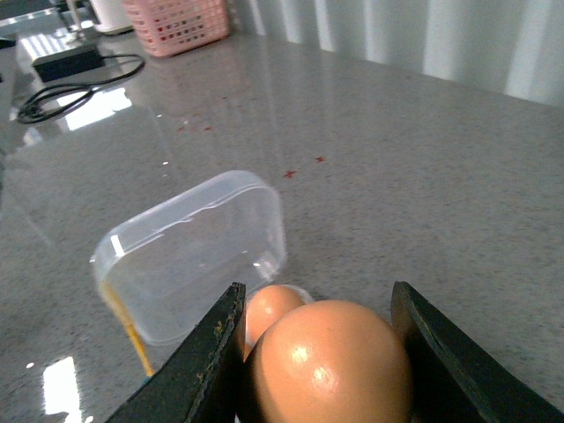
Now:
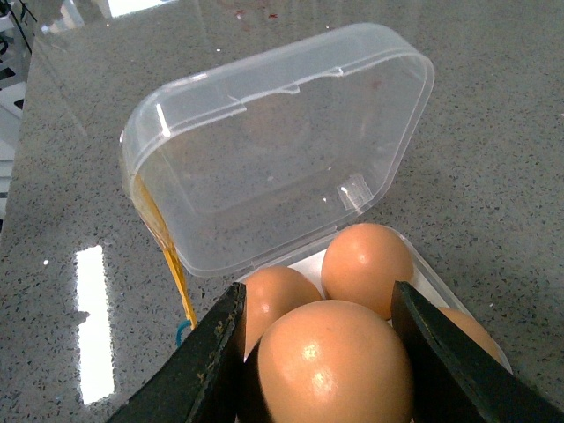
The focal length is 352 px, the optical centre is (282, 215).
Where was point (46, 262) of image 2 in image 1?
[29, 365]
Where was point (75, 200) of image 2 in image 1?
[52, 308]
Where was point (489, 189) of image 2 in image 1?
[376, 243]
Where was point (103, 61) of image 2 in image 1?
[68, 184]
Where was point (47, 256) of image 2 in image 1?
[30, 360]
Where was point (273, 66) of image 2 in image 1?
[177, 206]
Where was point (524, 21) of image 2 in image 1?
[395, 111]
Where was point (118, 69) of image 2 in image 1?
[81, 190]
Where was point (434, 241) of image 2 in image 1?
[340, 290]
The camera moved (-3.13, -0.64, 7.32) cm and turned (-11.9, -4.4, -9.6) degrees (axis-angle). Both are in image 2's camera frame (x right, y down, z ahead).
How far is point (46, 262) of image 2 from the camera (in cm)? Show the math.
In image 1: (29, 365)
Lens distortion: small
Corrected for the turn = (29, 365) rotated by (11.9, 4.4, 9.6) degrees = (66, 243)
Shift in x = 66 - 46 = 20 px
Pixels from centre = 66 - 282 = -216 px
Depth = (focal length * move right - pixels from centre * move ahead) / shift = (352 * (-3.13) - (-216) * 7.32) / 20 = (-1101.76 - (-1581.12)) / 20 = 479.36 / 20 = 24.0 cm
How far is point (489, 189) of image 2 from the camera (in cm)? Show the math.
In image 1: (376, 243)
Lens distortion: small
Corrected for the turn = (376, 243) rotated by (11.9, 4.4, 9.6) degrees = (406, 188)
Shift in x = 406 - 489 = -83 px
Pixels from centre = 406 - 282 = 124 px
Depth = (focal length * move right - pixels from centre * move ahead) / shift = (352 * (-3.13) - 124 * 7.32) / (-83) = (-1101.76 - 907.68) / (-83) = -2009.44 / (-83) = 24.2 cm
